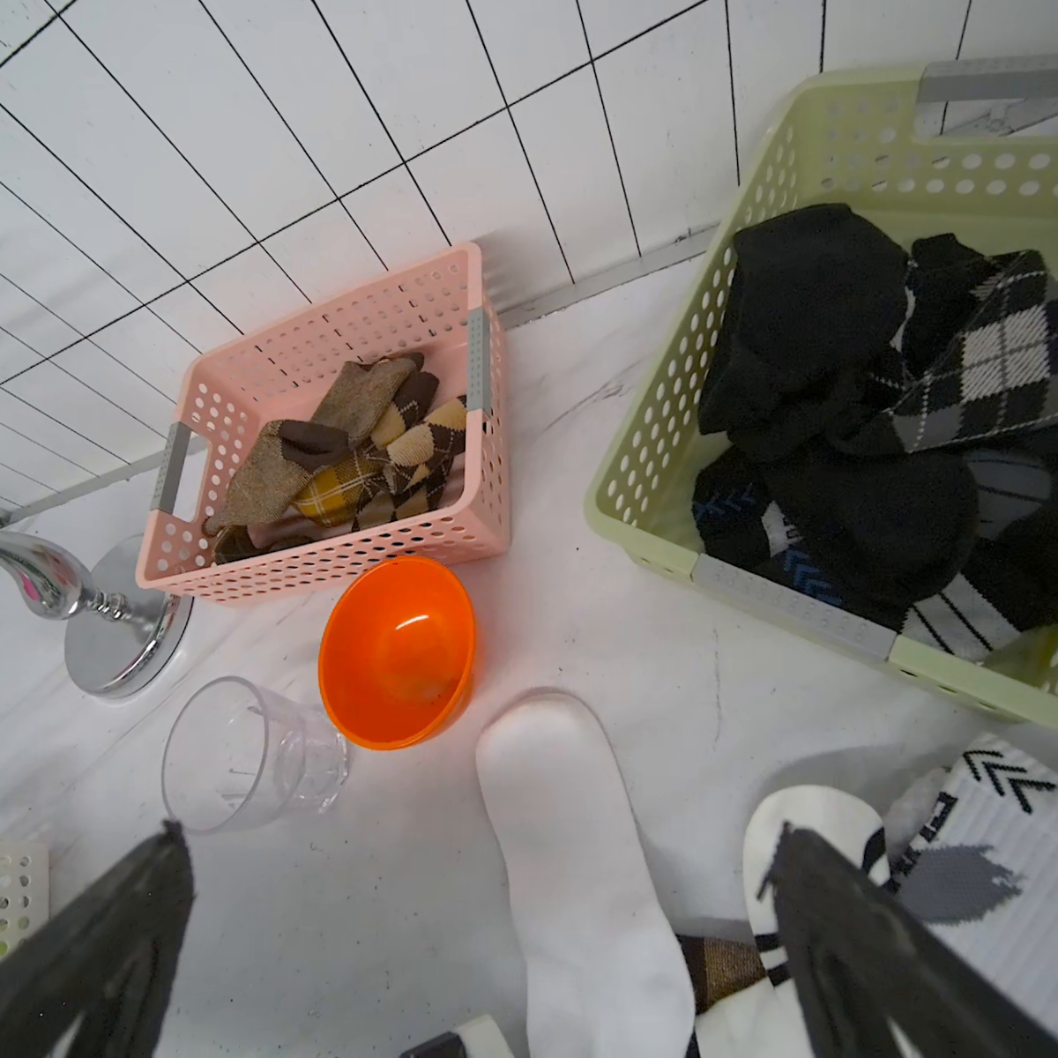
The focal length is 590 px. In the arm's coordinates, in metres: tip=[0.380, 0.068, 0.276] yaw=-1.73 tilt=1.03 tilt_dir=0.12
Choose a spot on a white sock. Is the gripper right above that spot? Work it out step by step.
White sock: pixel (609, 997)
Going straight down, the gripper lands at: (690, 881)
Error right in the picture ≈ -0.047 m
Error up in the picture ≈ -0.048 m
Picture right, in the arm's axes = (cos(yaw), sin(yaw)) = (cos(-1.73), sin(-1.73)) = (-0.159, -0.987)
Picture up, in the arm's axes = (-sin(yaw), cos(yaw)) = (0.987, -0.159)
Move = error right * picture right + error up * picture up = -0.047 * (-0.159, -0.987) + (-0.048) * (0.987, -0.159) = (-0.040, 0.054) m
Target = tip + move = (0.380, 0.068) + (-0.040, 0.054) = (0.340, 0.122) m
Length of the move = sqrt((-0.040)^2 + 0.054^2) = 0.067 m
Lined up (within 0.02 m)? 0.067 >= 0.02, so no
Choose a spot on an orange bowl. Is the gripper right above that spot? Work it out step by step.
Orange bowl: pixel (398, 651)
Going straight down, the gripper lands at: (690, 881)
Error right in the picture ≈ -0.169 m
Error up in the picture ≈ 0.126 m
Picture right, in the arm's axes = (cos(yaw), sin(yaw)) = (cos(-1.73), sin(-1.73)) = (-0.159, -0.987)
Picture up, in the arm's axes = (-sin(yaw), cos(yaw)) = (0.987, -0.159)
Move = error right * picture right + error up * picture up = -0.169 * (-0.159, -0.987) + 0.126 * (0.987, -0.159) = (0.151, 0.147) m
Target = tip + move = (0.380, 0.068) + (0.151, 0.147) = (0.531, 0.215) m
Length of the move = sqrt(0.151^2 + 0.147^2) = 0.211 m
Lined up (within 0.02 m)? 0.211 >= 0.02, so no
